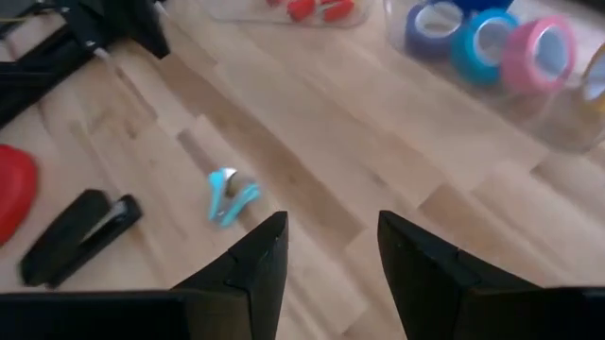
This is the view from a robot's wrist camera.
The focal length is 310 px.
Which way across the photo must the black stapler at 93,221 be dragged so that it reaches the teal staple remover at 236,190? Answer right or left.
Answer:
right
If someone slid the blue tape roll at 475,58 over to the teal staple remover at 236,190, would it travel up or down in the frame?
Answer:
down
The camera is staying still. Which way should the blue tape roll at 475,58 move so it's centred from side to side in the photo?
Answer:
left
